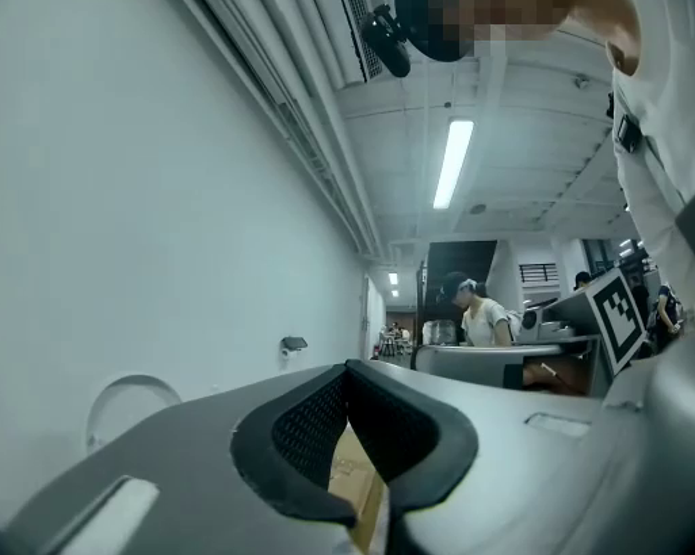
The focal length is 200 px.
Prompt: What depth does the camera see the point at (x=239, y=352) at?
A. 0.5 metres
B. 1.0 metres
C. 0.2 metres
Response: B.

Prompt: What's the depth of the point at (x=496, y=187) in this frame?
A. 6.6 metres
B. 2.1 metres
C. 4.5 metres
D. 3.0 metres
Response: B.

Prompt: Distance of the point at (x=434, y=169) from the lens?
A. 6.3 metres
B. 11.4 metres
C. 3.5 metres
D. 2.0 metres
Response: D.

